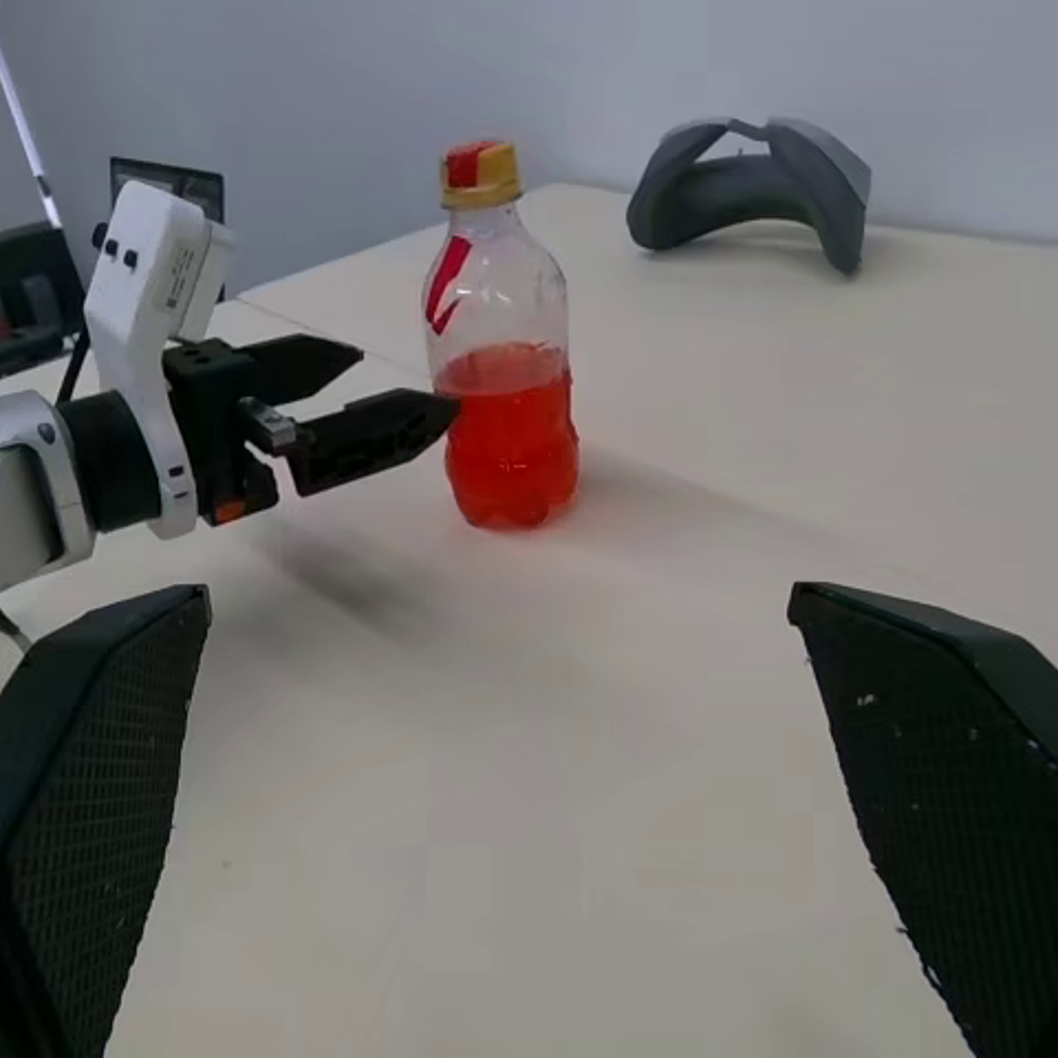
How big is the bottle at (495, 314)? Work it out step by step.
Physical size ≈ 16.1 cm
Edges: (482, 141), (512, 528)
Size in the image = √((512 - 482)² + (528 - 141)²) = 388 px
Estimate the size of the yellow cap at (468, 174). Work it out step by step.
Physical size ≈ 2.9 cm
Edges: (441, 177), (515, 171)
Size in the image = √((515 - 441)² + (177 - 171)²) = 74 px
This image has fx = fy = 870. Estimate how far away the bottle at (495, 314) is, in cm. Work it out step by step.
Distance from the camera = focal length × physical size / size in the image = 870 × 16.1 / 388 = 36.1 cm
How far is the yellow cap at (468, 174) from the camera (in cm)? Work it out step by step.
Distance from the camera = focal length × physical size / size in the image = 870 × 2.9 / 74 = 34.1 cm
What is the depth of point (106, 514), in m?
0.306
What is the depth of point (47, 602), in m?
0.408
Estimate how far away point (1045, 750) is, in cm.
6.3
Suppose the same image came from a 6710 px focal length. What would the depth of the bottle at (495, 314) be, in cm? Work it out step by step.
Distance from the camera = focal length × physical size / size in the image = 6710 × 16.1 / 388 = 278.4 cm
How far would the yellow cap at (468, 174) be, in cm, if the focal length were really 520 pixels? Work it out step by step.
Distance from the camera = focal length × physical size / size in the image = 520 × 2.9 / 74 = 20.4 cm
